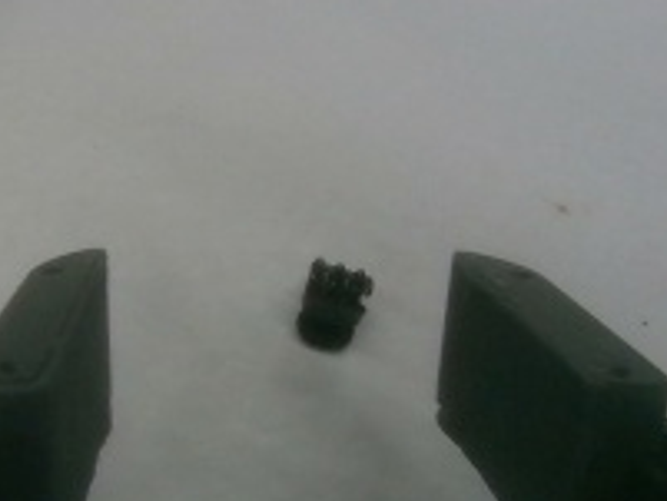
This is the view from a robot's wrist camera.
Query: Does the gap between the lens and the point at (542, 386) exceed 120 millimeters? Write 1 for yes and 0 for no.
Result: 0
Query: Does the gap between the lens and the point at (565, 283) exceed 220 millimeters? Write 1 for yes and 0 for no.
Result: 0
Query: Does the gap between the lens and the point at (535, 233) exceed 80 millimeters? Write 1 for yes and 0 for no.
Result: 1
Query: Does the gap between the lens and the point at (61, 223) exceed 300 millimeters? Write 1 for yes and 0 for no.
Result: 0
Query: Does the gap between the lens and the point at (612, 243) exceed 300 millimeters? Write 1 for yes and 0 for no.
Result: 0
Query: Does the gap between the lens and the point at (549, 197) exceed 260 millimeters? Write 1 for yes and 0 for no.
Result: 0
